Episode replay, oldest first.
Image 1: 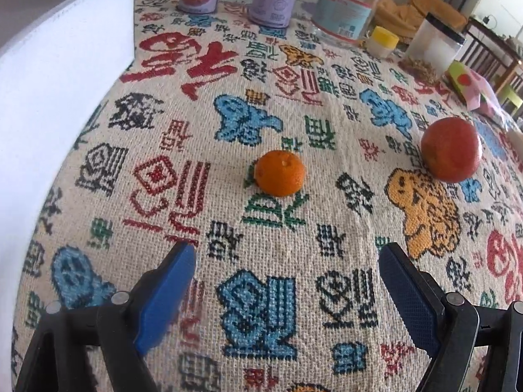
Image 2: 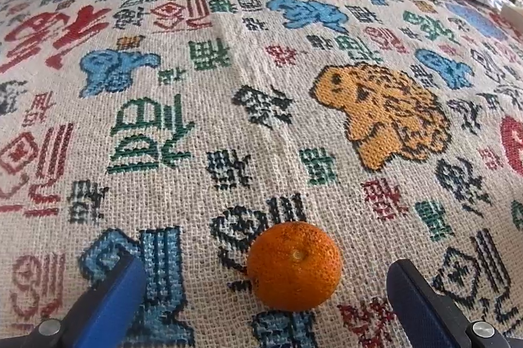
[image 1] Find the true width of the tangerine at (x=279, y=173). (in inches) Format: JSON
{"estimate_in": 1.3}

